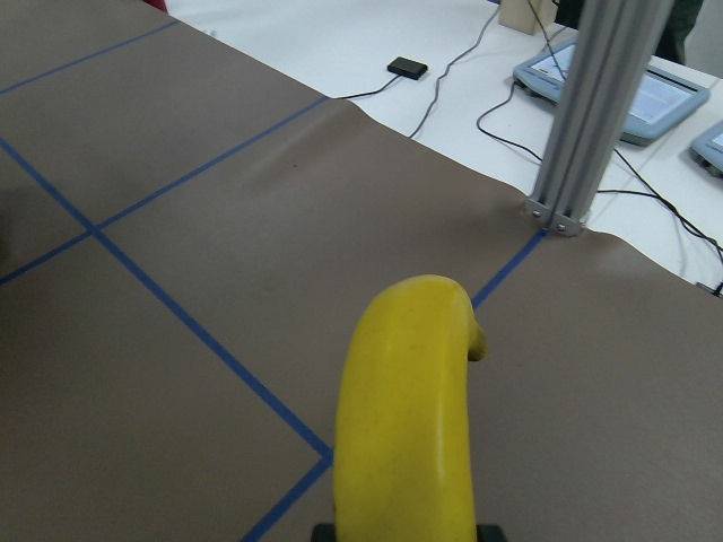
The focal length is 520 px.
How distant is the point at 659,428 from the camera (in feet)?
1.492

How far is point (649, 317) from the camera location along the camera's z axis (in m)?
0.531

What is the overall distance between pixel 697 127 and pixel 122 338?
978mm

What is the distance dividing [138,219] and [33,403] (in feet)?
0.802

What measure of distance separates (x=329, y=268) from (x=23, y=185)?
0.431 metres

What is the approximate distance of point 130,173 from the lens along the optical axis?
27.28 inches

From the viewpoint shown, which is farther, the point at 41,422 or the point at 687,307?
the point at 687,307

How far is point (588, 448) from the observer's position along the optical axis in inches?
17.45

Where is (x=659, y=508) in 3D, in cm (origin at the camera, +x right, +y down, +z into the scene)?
(23.6, 19.0, 41.1)

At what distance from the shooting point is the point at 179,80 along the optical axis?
84.4 cm

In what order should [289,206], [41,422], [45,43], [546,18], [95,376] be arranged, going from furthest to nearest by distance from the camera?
[546,18], [45,43], [289,206], [95,376], [41,422]

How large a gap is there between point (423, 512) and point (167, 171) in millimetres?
653

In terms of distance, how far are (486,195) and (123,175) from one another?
0.474m

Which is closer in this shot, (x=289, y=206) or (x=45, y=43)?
(x=289, y=206)

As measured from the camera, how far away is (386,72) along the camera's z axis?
106.2 centimetres

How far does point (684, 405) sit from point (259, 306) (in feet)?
1.358

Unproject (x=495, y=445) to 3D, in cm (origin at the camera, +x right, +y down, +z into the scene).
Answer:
(11.4, 15.1, 44.6)

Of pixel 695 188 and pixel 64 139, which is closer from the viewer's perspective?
pixel 64 139

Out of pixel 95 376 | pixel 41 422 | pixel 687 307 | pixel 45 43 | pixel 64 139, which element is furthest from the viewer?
pixel 45 43

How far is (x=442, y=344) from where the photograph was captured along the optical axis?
164mm

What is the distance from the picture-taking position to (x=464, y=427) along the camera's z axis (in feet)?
0.500

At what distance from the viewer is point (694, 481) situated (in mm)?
425

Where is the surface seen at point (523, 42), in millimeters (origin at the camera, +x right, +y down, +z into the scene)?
(353, -496, 1137)
